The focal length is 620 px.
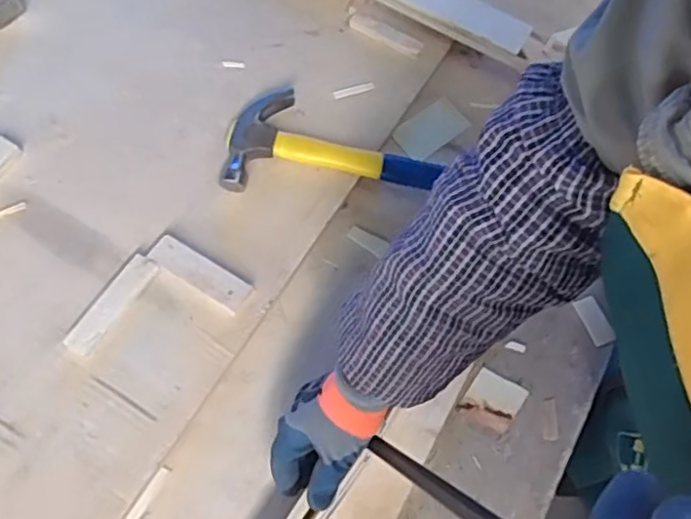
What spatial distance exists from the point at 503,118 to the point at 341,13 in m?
0.49

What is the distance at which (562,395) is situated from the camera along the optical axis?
0.64 m

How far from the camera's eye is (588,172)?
1.020 ft

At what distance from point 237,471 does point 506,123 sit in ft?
1.36

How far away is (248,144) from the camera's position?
666 millimetres

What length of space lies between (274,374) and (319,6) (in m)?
0.46

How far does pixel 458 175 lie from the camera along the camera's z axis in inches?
15.33

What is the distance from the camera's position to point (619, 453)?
551 millimetres

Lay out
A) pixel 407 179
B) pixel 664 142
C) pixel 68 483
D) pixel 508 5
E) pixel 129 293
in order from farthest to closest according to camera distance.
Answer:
pixel 508 5
pixel 407 179
pixel 129 293
pixel 68 483
pixel 664 142

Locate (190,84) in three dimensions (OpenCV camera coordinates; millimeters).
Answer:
(-185, -210, 732)

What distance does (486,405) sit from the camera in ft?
2.08

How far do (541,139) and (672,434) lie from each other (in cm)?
15.8

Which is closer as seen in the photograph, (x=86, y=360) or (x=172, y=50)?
(x=86, y=360)

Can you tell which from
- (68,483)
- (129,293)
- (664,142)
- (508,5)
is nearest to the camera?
(664,142)

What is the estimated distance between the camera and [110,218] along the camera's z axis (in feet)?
2.16

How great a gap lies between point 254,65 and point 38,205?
0.29 meters

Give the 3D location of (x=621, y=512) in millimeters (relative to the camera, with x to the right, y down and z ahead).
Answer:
(95, 87, 216)

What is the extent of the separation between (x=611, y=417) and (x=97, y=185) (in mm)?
570

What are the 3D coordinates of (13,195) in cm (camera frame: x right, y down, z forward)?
(-35.5, -6.9, 66.2)

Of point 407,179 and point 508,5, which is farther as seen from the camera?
point 508,5

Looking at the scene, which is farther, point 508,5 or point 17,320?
point 508,5

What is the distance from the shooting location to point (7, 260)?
0.63 metres

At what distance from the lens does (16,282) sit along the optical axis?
627 mm
